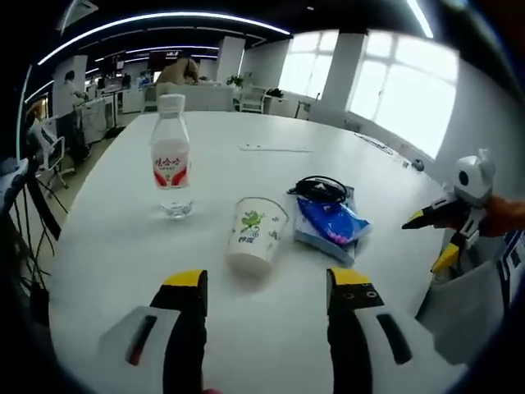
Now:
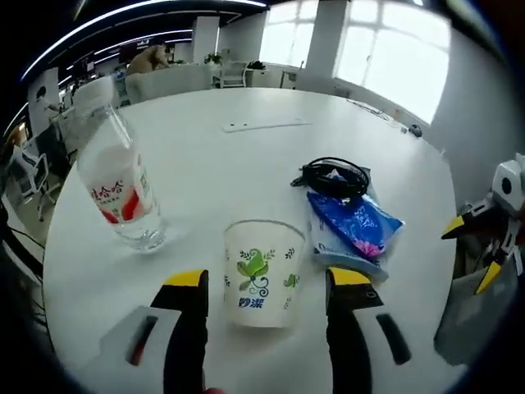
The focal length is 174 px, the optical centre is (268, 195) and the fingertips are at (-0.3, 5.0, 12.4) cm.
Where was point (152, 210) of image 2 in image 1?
[190, 186]
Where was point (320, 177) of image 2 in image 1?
[308, 187]
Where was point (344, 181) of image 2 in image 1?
[326, 191]
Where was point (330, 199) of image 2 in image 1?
[315, 204]
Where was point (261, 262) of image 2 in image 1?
[257, 218]
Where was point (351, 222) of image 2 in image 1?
[329, 221]
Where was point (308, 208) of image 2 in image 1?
[296, 208]
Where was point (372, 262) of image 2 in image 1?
[342, 248]
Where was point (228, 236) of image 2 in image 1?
[238, 208]
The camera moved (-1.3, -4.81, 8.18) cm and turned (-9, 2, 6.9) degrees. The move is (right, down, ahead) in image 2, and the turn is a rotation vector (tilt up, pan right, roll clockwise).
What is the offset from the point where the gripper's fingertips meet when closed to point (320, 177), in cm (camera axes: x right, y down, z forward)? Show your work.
Match in image 1: (308, 187)
Lens distortion: small
Corrected for the turn = (308, 187) rotated by (9, -2, -6.9) degrees = (300, 155)
Shift in y = 155 − 177 = -22 px
Pixels from centre = 155 − 195 = -40 px
Depth = (focal length × move down − pixels from centre × move ahead) ÷ shift = (174 × (-4.81) − (-40) × 8.18) ÷ (-22) = (-836.94 − (-327.2)) ÷ (-22) = -509.74 ÷ (-22) = 23.2 cm
Right of the camera ≈ 7.2 cm
Down from the camera ≈ -2.5 cm
Offset = (right, down, depth) − fingertips = (7.2, -2.5, 23.2) − (-0.3, 5.0, 12.4) = (7.5, -7.5, 10.8) cm
Between the fingers? no
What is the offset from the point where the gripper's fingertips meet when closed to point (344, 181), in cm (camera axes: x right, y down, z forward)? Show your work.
Match in image 1: (326, 191)
Lens distortion: too large to triangulate
Depth by eye ≈ 22.6 cm
Right of the camera ≈ 10.8 cm
Down from the camera ≈ -1.9 cm
Offset = (right, down, depth) − fingertips = (10.8, -1.9, 22.6) − (-0.3, 5.0, 12.4) = (11.1, -6.9, 10.2) cm
Between the fingers? no
